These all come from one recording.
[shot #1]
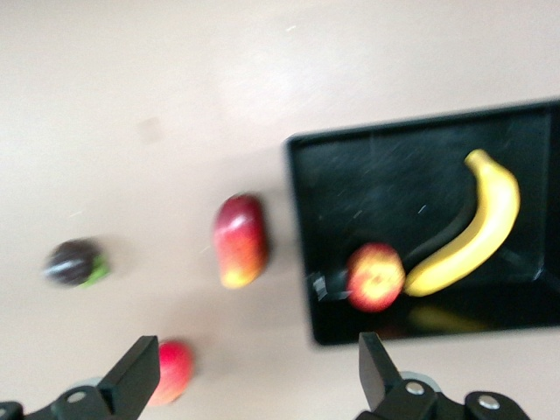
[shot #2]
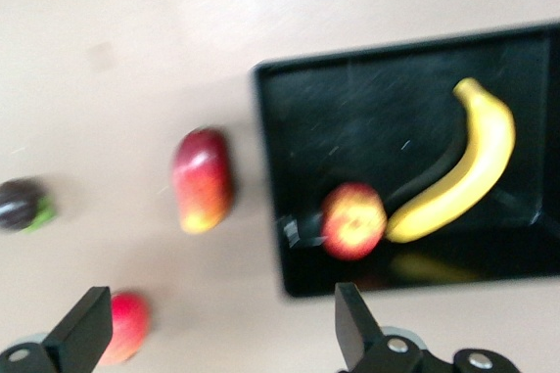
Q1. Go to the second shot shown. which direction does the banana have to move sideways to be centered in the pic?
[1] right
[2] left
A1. 2

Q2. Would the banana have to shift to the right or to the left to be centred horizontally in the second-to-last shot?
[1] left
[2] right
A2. 1

